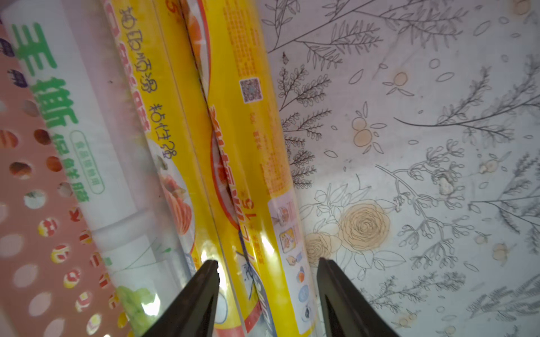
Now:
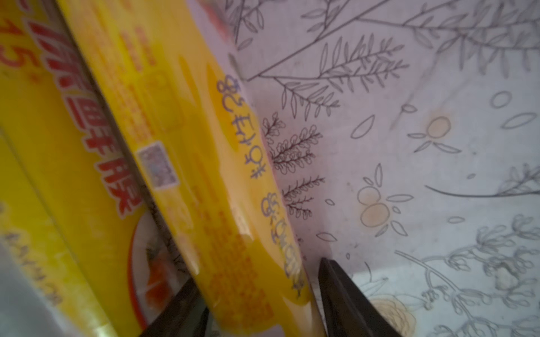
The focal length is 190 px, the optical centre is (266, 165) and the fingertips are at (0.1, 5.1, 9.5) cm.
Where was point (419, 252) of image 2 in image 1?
[391, 165]
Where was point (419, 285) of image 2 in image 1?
[392, 192]
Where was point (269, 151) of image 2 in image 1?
[296, 90]
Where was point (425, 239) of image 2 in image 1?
[394, 156]
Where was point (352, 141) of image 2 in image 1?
[349, 85]
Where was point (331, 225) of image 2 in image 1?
[334, 145]
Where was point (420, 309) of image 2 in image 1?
[393, 212]
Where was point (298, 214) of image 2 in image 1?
[313, 136]
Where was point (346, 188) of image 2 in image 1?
[345, 118]
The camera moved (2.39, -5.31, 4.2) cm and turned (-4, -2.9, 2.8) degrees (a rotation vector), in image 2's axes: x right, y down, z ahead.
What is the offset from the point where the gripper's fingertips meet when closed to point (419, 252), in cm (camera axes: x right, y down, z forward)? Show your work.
Same point in image 1: (391, 165)
Lens distortion: small
Corrected for the turn = (391, 165) rotated by (4, 2.9, -2.8) degrees = (405, 145)
Shift in y = 145 - 252 = -107 px
Pixels from centre = 145 - 165 = -20 px
Depth = (focal length * move down - pixels from centre * move ahead) / shift = (190 * (-5.31) - (-20) * 4.2) / (-107) = (-1008.9 - (-84)) / (-107) = -924.9 / (-107) = 8.6 cm
Right of the camera: about 7.0 cm
Down from the camera: about 3.7 cm
Offset = (right, down, depth) - fingertips = (7.0, 3.7, 8.6) - (0.1, 5.1, 9.5) = (6.9, -1.4, -0.9) cm
Between the fingers? no
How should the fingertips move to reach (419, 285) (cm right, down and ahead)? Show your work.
Same point in image 1: (392, 192)
Lens distortion: small
Corrected for the turn = (392, 192) rotated by (4, 2.9, -2.8) degrees = (406, 173)
Shift in y = 173 - 285 = -112 px
Pixels from centre = 173 - 165 = 8 px
Depth = (focal length * move down - pixels from centre * move ahead) / shift = (190 * (-5.31) - 8 * 4.2) / (-112) = (-1008.9 - 33.6) / (-112) = -1042.5 / (-112) = 9.3 cm
Right of the camera: about 7.5 cm
Down from the camera: about 5.5 cm
Offset = (right, down, depth) - fingertips = (7.5, 5.5, 9.3) - (0.1, 5.1, 9.5) = (7.4, 0.4, -0.2) cm
Between the fingers? no
